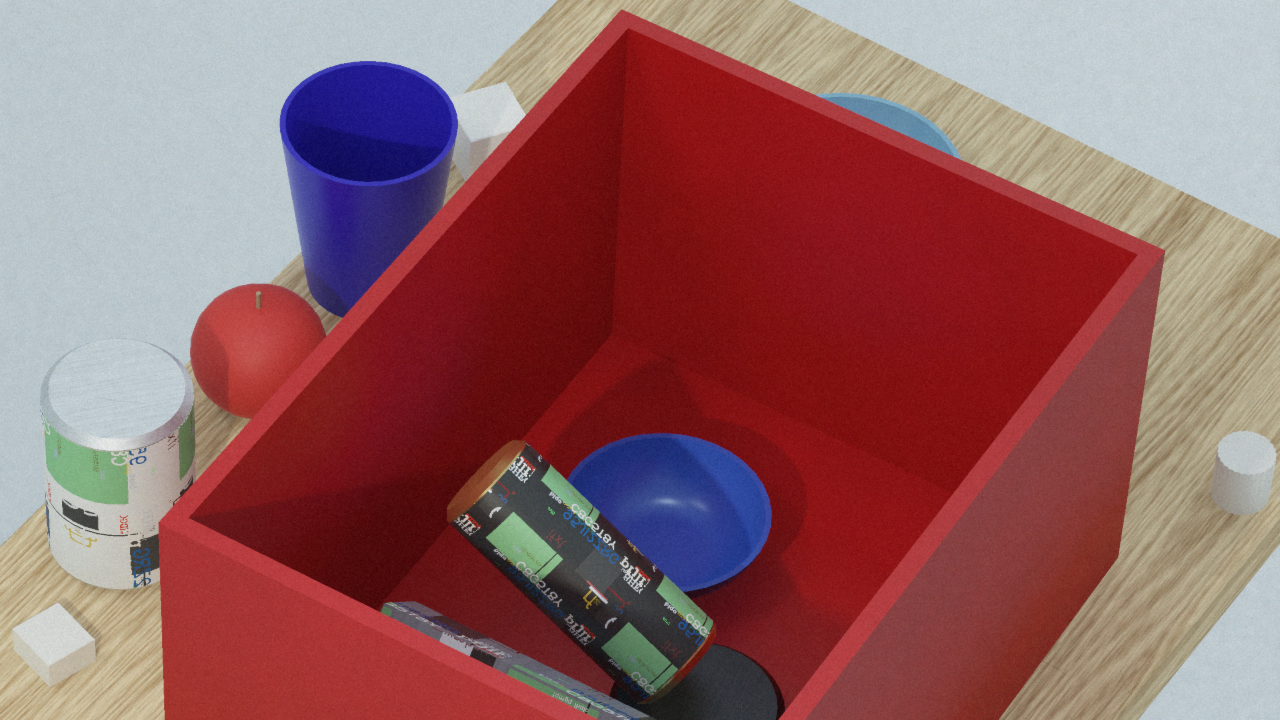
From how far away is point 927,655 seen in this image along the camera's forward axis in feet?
8.587

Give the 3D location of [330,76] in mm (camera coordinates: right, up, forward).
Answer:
(-158, 144, 2908)

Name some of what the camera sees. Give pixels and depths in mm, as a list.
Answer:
- cap (1243, 473): 2853 mm
- cup (364, 170): 2954 mm

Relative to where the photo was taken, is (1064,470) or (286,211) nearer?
(1064,470)

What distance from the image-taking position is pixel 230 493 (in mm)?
2583

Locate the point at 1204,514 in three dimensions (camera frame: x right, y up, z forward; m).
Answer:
(0.284, -0.078, 2.874)

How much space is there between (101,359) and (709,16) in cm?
49.2

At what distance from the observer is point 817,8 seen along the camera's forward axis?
4400 millimetres

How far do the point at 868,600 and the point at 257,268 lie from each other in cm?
143.2

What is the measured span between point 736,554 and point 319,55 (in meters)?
1.580

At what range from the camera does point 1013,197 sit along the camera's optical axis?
2.712 metres

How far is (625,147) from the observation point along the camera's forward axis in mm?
2840

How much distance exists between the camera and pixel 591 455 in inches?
111.75

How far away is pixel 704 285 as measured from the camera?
287.5cm

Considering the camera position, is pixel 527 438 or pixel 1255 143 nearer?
pixel 527 438

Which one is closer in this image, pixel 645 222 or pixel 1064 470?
pixel 1064 470

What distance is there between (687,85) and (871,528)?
0.247 metres

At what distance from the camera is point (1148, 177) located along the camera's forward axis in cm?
303.8
